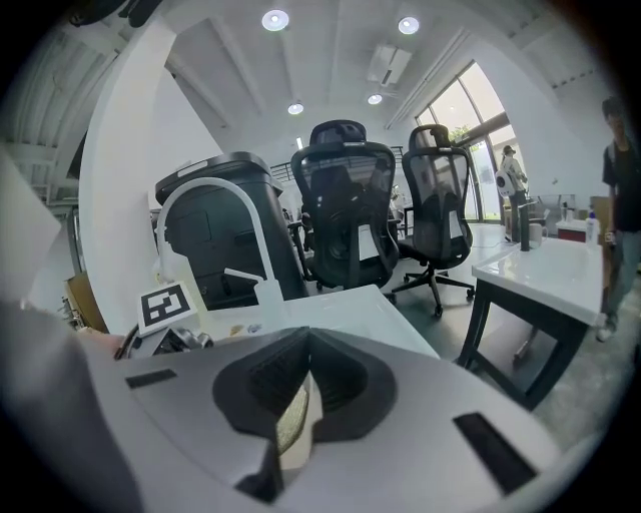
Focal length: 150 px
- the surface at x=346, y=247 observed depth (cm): 74
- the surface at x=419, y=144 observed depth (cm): 64
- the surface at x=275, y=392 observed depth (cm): 7
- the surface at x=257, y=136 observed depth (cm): 419
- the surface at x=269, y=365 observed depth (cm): 6
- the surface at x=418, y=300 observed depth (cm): 101
